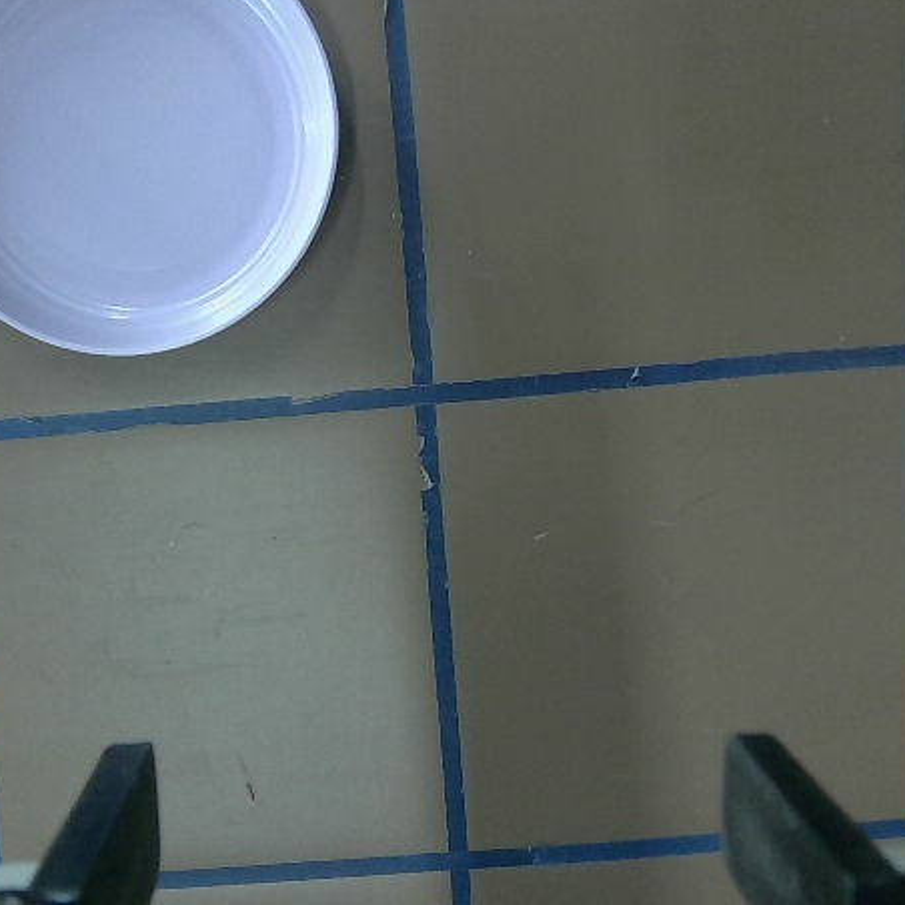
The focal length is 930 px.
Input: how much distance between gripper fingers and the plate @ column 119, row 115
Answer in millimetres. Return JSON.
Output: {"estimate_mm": 370}
